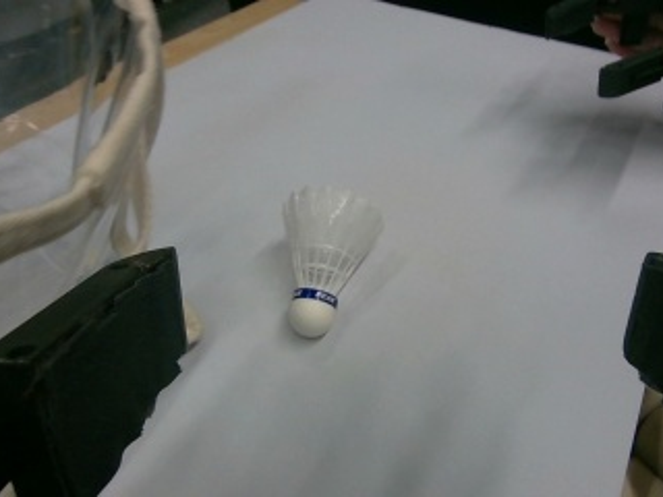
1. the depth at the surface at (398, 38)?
0.528 meters
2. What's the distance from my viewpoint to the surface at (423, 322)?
0.262 meters
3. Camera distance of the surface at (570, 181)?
0.344 meters
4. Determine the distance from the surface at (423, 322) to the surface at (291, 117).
0.243 meters
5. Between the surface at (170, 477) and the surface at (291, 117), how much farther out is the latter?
0.207 meters
